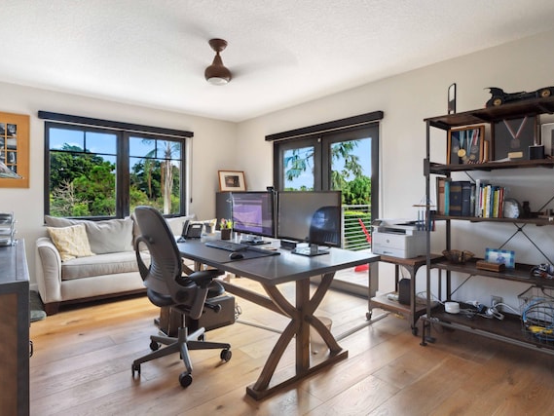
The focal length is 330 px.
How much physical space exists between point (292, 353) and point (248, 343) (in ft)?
1.17

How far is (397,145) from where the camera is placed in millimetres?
3362

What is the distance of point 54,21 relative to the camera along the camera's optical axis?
2308 millimetres

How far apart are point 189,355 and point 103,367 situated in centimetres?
53

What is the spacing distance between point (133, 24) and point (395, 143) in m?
2.52

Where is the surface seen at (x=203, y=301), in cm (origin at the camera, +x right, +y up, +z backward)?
(-44, -56, -199)

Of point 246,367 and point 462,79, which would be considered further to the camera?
point 462,79

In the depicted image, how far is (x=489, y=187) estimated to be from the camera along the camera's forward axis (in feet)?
7.95

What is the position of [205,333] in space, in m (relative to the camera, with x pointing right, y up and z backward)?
(-0.57, -1.00, -2.65)

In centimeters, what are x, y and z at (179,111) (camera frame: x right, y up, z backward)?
(-140, 139, -478)

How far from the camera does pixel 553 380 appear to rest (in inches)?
79.6

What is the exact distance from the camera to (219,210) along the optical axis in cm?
511

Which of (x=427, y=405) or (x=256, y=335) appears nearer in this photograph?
(x=427, y=405)

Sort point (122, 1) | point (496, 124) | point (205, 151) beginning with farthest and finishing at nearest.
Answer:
point (205, 151), point (496, 124), point (122, 1)

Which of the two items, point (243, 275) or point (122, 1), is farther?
point (122, 1)

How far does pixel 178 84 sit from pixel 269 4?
1.82 metres

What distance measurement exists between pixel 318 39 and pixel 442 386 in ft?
8.24

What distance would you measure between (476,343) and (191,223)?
247 cm

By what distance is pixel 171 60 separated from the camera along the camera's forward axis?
9.81 ft

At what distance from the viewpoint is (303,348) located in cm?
205

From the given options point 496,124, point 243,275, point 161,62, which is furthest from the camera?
point 161,62

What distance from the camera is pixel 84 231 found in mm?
3691

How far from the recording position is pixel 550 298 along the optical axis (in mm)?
2412
